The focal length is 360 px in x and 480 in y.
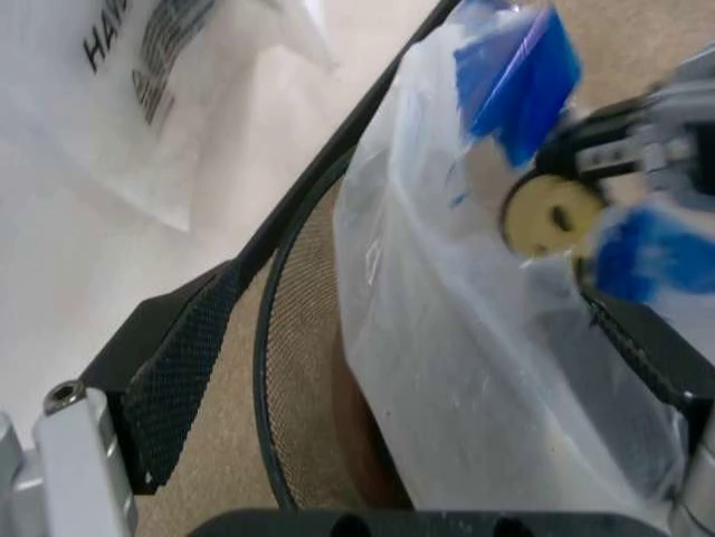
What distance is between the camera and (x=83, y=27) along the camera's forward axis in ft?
0.832

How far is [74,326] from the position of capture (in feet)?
1.346

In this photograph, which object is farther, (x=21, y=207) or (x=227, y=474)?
(x=227, y=474)

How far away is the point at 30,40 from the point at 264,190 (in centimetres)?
29.4

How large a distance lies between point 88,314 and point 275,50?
0.317m

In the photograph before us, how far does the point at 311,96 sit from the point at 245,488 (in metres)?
0.406

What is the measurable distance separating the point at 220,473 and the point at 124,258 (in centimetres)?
24.9

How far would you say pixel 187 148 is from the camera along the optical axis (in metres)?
0.357

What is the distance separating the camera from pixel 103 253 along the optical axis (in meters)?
0.393

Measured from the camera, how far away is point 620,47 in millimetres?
520

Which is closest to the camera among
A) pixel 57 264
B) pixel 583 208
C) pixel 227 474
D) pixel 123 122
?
pixel 583 208

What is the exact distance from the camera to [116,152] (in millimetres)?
289

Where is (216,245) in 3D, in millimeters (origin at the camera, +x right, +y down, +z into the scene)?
(-192, -30, 499)

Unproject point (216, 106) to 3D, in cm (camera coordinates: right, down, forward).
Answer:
(-15.0, -13.6, 38.9)

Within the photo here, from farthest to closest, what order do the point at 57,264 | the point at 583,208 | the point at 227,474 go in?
the point at 227,474, the point at 57,264, the point at 583,208

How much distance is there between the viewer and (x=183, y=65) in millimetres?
338

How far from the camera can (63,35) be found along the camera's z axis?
24.4 cm

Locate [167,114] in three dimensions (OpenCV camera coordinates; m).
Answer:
(-0.173, -0.110, 0.330)

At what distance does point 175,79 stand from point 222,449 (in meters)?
0.365

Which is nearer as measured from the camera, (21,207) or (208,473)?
(21,207)

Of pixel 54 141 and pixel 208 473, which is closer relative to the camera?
pixel 54 141

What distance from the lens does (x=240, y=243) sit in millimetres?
529

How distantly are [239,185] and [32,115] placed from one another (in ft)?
0.811
